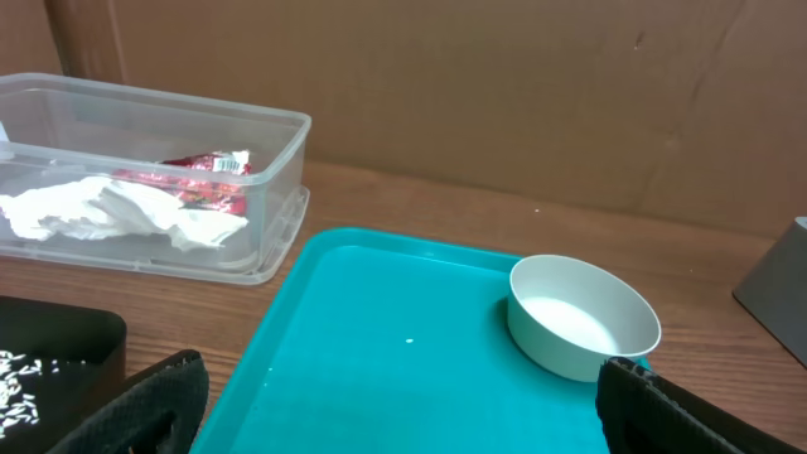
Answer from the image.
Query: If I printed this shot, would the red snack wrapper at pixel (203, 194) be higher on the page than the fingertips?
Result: Yes.
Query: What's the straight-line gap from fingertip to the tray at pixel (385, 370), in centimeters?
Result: It's 21.6 cm.
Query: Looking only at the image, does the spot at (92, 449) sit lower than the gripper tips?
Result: Yes.
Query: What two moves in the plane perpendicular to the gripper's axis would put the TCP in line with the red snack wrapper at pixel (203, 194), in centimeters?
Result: In the gripper's frame, pointing the fingers straight at the red snack wrapper at pixel (203, 194) calls for a shift of 15.8 cm left and 4.5 cm down.
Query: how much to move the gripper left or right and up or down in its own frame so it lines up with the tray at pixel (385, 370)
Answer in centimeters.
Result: To center the tray at pixel (385, 370) on the tool axis, the gripper moves 1.4 cm left and 15.2 cm down.
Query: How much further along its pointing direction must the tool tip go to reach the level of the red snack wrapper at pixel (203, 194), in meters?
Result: About 0.228 m along the axis.
